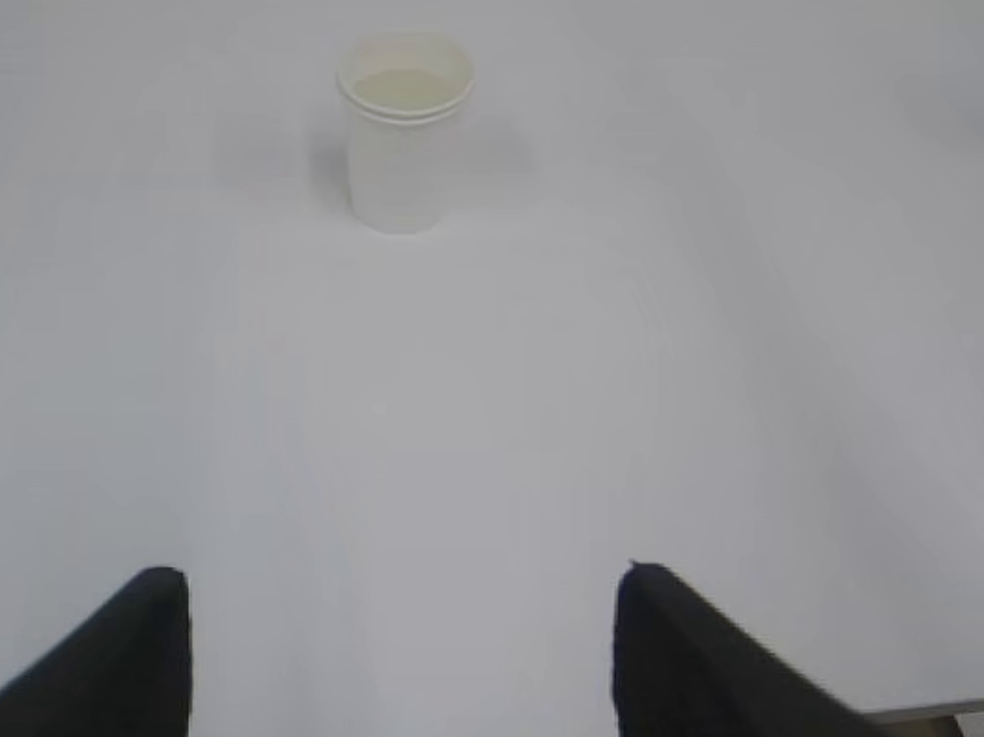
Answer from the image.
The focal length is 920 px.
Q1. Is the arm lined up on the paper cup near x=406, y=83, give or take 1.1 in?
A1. No.

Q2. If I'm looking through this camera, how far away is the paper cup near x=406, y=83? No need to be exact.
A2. 20 in.

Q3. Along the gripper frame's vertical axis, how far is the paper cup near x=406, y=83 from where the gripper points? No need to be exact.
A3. 2 in up.

